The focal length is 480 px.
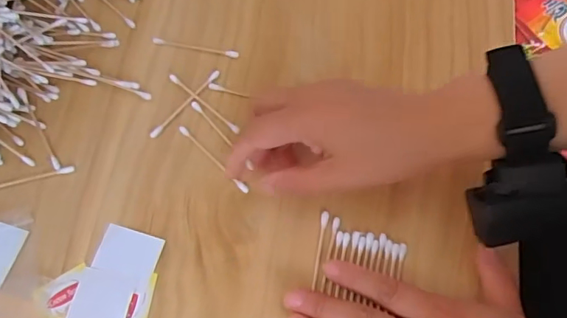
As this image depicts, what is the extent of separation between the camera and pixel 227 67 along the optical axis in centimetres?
38.4

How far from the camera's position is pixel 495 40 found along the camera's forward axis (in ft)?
1.251

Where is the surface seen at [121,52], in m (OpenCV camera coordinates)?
(-0.132, -0.086, 0.392)

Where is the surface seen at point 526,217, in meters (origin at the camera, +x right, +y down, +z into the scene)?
(0.132, 0.032, 0.265)

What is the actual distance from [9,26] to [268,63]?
0.204 meters

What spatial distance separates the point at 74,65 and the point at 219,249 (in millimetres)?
187

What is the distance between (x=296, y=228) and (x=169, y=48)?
0.594 feet

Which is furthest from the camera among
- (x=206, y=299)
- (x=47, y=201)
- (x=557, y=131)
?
(x=47, y=201)

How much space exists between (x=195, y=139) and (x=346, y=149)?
0.130 meters

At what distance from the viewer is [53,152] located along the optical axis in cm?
36.1

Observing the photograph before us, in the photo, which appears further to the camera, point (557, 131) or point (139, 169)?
point (139, 169)

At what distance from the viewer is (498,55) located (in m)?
0.279

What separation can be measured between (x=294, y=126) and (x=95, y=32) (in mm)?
216

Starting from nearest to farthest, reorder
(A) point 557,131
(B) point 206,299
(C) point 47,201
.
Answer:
(A) point 557,131, (B) point 206,299, (C) point 47,201

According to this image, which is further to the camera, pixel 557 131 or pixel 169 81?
pixel 169 81

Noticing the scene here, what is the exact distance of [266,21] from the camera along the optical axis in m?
0.403

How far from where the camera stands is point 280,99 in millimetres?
308

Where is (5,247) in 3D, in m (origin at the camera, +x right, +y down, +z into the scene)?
(-0.194, 0.062, 0.335)

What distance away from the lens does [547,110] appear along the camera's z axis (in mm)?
256

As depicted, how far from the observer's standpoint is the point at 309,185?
0.986 feet

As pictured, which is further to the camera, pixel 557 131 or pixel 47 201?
pixel 47 201

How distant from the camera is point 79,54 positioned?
0.392 meters

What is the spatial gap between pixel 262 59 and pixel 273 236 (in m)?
0.145
